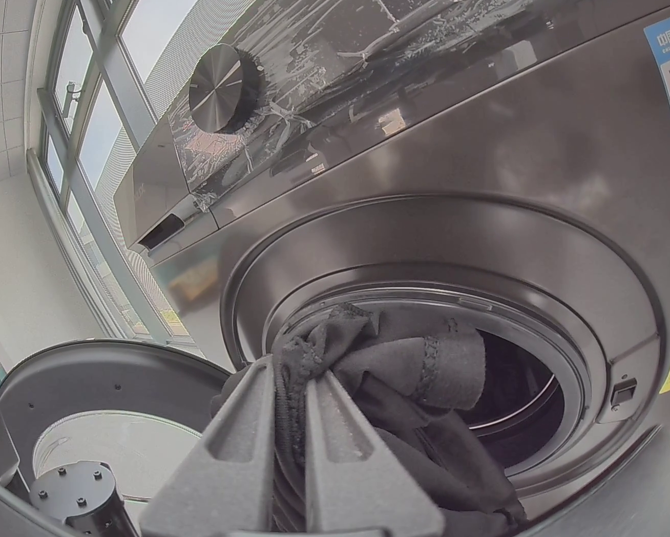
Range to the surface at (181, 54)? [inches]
31
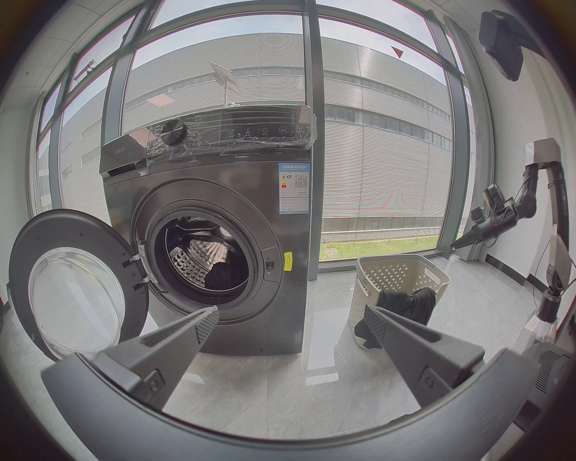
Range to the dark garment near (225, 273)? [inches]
22
